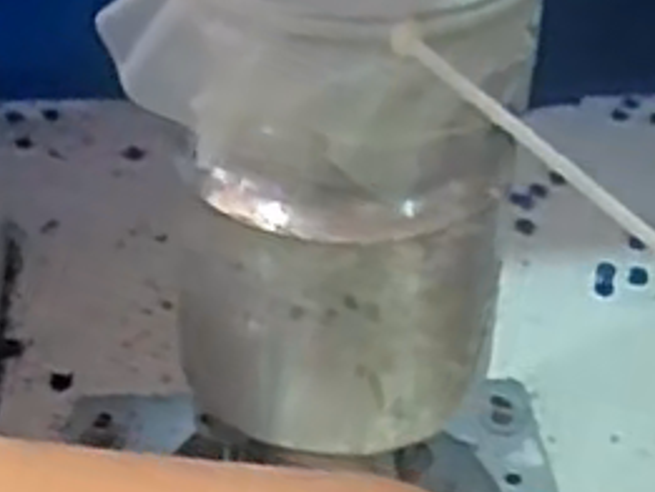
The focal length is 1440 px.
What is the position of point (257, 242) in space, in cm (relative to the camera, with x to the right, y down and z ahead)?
(-2.1, -0.1, 42.6)

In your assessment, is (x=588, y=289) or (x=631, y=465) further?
(x=588, y=289)

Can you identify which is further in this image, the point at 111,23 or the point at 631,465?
the point at 631,465

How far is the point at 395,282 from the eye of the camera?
0.423 metres

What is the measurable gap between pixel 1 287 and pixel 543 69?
1.206ft

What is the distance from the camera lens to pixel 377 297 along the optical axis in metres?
0.424

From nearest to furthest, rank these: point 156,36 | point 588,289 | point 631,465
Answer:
point 156,36, point 631,465, point 588,289

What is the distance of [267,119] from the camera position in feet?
1.306

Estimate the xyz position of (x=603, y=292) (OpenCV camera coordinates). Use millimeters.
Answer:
(143, 24, 749)

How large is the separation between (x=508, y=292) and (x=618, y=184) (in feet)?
0.450

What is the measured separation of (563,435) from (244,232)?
0.920ft

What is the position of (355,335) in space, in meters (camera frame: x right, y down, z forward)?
(0.008, 0.027, 0.432)

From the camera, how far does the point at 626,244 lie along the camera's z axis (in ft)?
2.572

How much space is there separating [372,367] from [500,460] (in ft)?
0.675

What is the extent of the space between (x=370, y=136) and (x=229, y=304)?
0.254 feet

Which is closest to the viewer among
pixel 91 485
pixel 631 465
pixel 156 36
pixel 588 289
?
pixel 91 485

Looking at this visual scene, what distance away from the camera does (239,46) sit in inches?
15.06

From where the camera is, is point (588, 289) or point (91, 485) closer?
point (91, 485)

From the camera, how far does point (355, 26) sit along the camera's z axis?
1.206 ft

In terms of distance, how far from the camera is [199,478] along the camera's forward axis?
0.740ft

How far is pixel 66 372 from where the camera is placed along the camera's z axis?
689 mm

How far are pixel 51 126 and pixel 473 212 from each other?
1.600ft

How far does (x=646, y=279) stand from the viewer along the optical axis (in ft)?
2.488
